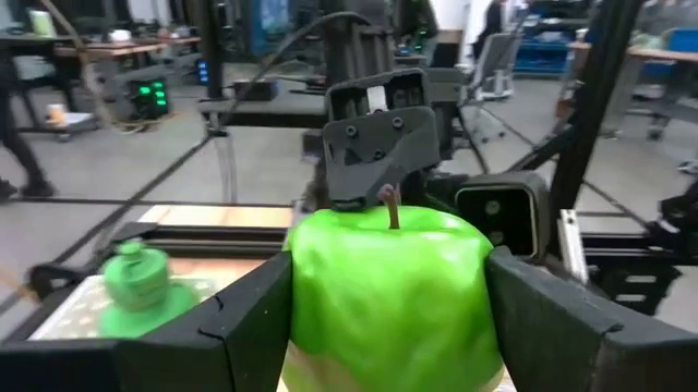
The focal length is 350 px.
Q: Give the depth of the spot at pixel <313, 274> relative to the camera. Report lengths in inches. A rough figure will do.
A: 4 inches
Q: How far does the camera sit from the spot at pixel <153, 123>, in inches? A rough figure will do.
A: 163 inches
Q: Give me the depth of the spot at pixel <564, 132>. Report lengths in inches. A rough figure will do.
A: 20 inches
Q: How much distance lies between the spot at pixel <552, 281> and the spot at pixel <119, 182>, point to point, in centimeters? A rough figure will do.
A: 332 centimeters
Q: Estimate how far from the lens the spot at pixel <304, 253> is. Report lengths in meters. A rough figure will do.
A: 0.10 meters
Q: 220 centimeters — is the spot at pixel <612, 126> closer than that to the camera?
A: no
